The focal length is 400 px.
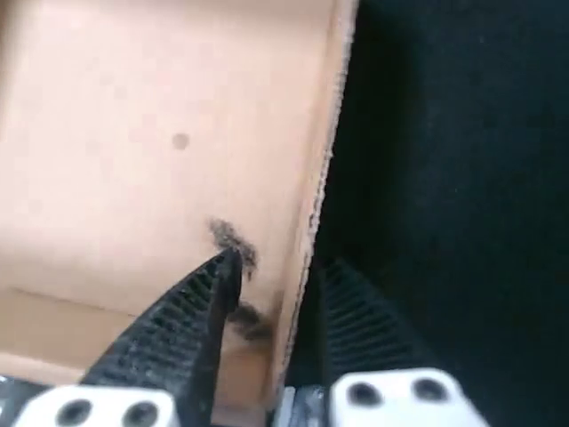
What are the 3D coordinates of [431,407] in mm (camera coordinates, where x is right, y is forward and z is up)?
(28, 75, -37)

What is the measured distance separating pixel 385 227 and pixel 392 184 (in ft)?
0.05

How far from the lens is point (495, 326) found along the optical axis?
139 mm

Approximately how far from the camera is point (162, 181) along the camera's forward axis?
0.489 ft

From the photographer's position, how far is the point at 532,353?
13.7cm

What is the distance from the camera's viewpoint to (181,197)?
14.6 centimetres

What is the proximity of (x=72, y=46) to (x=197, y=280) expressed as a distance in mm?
111

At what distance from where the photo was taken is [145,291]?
5.65 inches

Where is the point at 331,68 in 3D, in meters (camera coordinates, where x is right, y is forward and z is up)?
(0.019, 0.149, 0.051)

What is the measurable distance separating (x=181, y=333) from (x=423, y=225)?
91 mm

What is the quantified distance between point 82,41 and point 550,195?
182 mm

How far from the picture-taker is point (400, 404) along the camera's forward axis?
3.00 inches

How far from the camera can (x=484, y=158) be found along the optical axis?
5.64 inches

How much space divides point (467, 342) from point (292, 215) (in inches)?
2.91

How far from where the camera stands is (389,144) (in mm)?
146

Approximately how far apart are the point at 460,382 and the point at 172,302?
4.01 inches

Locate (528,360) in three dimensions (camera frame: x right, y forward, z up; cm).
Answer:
(8.5, 13.7, -5.2)

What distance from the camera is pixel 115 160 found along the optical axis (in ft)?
0.51
